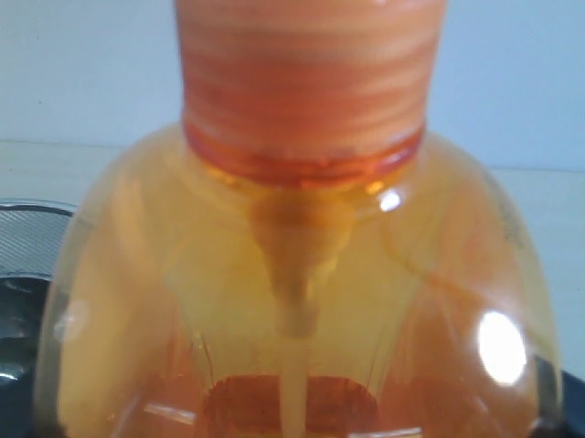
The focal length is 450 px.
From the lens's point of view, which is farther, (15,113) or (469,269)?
(15,113)

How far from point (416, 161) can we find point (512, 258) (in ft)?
0.434

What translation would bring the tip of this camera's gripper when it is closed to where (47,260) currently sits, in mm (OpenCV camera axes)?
(-136, 2, 135)

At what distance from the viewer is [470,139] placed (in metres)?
0.431

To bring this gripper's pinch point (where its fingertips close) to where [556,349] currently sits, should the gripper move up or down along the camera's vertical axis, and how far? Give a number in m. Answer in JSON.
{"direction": "down", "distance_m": 0.062}

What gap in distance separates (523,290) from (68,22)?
422 millimetres

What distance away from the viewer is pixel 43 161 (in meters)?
0.442

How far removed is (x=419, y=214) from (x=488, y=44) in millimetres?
150

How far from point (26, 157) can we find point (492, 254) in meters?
0.433

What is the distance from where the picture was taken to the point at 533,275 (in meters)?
0.332

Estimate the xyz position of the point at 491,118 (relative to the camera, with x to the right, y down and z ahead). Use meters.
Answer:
(0.182, -0.074, 0.415)

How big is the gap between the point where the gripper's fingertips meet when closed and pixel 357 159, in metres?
0.336

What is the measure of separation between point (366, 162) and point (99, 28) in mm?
268

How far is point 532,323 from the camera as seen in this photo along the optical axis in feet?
0.979

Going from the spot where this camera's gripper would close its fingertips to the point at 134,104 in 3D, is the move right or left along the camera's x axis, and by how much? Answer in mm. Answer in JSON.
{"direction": "left", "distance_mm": 151}

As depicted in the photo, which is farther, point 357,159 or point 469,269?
point 357,159

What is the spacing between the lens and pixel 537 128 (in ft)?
1.367

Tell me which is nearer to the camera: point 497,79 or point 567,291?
point 567,291

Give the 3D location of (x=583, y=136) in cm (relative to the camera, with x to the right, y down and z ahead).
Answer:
(26.8, -5.8, 41.8)

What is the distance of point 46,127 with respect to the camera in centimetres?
46.2

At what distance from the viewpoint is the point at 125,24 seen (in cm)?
38.8

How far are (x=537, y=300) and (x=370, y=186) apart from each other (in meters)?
0.164

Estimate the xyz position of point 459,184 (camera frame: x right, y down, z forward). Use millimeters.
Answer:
(154, -13, 416)

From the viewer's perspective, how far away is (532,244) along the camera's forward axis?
0.359 meters

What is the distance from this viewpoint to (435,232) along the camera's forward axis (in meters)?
0.367
